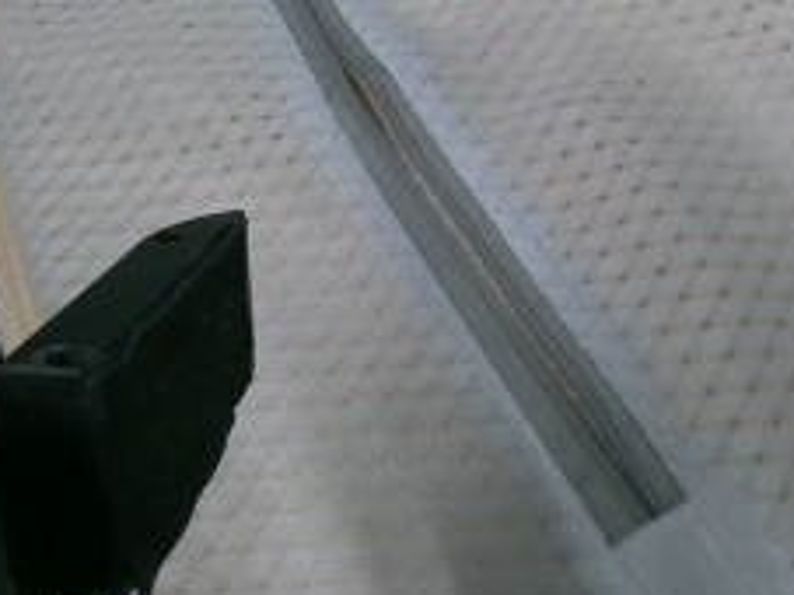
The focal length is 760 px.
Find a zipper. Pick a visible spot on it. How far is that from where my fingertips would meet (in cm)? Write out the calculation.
Where the fingertips would meet: pixel (527, 239), depth ≈ 11.2 cm
Zipper: pixel (428, 173), depth ≈ 17.0 cm
Forward = object depth - fingertip depth = 17.0 - 11.2 = 5.8 cm
Right of the fingertips ≈ -1.8 cm
Down from the fingertips ≈ -1.1 cm
Distance = sqrt(forward^2 + right^2 + down^2) = sqrt(5.8^2 + (-1.8)^2 + (-1.1)^2) = 6.2 cm
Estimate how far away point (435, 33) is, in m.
0.189
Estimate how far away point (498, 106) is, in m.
0.177
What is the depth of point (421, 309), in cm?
15.5
